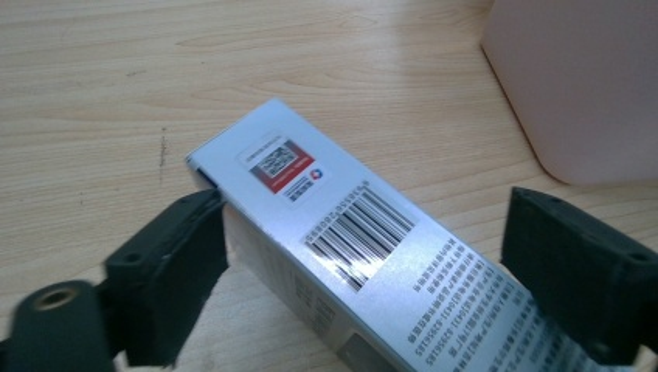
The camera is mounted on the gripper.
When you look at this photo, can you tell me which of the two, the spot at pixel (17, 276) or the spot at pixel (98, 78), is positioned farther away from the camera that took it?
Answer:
The spot at pixel (98, 78) is deeper.
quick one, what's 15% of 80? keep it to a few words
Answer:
It's 12
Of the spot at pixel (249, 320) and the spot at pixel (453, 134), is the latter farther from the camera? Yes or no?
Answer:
Yes
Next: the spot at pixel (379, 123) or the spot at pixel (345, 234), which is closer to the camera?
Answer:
The spot at pixel (345, 234).
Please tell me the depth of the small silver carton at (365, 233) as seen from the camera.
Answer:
Depth: 95 millimeters.
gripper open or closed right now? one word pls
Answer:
Open
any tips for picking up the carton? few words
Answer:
Grip gently across its narrow sides
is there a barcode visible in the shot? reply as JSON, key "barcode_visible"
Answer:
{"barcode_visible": true}
